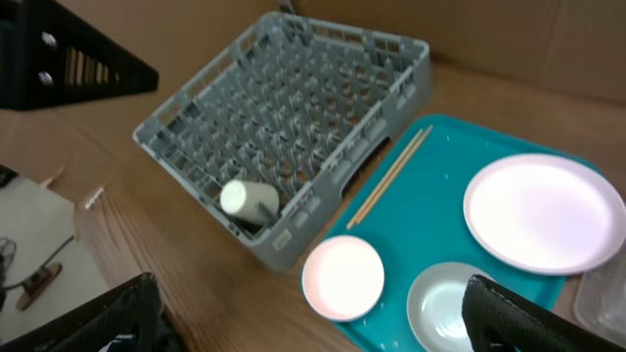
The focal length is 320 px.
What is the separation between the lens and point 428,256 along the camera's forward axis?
476mm

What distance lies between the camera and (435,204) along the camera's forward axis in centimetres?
51.8

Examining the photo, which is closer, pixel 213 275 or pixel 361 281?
pixel 361 281

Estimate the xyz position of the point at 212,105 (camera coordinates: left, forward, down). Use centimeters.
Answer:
(25.2, 82.0, -18.0)

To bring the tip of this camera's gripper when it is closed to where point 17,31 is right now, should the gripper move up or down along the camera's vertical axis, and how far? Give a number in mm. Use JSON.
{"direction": "up", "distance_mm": 109}

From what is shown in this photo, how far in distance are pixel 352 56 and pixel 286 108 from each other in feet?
0.63

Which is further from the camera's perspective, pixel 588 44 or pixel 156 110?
pixel 156 110

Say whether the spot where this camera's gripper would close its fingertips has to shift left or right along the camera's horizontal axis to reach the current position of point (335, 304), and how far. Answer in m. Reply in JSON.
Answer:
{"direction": "right", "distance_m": 0.038}

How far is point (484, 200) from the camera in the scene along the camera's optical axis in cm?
48.4

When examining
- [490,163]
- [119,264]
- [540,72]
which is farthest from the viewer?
[119,264]

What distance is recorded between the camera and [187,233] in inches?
25.97

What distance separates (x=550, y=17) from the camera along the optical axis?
0.48 meters

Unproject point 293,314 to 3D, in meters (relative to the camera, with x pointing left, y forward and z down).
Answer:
(0.026, 0.497, 0.219)

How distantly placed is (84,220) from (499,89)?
994mm

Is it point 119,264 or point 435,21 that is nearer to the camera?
point 435,21

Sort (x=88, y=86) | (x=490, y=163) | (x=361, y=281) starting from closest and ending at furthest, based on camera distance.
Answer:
1. (x=88, y=86)
2. (x=361, y=281)
3. (x=490, y=163)

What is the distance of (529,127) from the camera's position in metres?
0.54

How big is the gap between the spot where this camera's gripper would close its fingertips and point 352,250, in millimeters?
403

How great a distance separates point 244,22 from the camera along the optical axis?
916 millimetres

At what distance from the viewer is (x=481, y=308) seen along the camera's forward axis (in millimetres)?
85

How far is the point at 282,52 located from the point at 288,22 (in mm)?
78

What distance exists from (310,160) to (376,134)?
138 millimetres

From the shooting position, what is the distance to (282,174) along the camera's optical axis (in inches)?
25.28

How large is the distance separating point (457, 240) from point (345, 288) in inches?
7.22

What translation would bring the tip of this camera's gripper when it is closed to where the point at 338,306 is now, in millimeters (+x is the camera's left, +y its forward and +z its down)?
(-41, 359, 154)

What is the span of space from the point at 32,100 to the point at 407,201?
1.605ft

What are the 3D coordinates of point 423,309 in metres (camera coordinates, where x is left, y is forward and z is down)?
(-0.153, 0.428, 0.183)
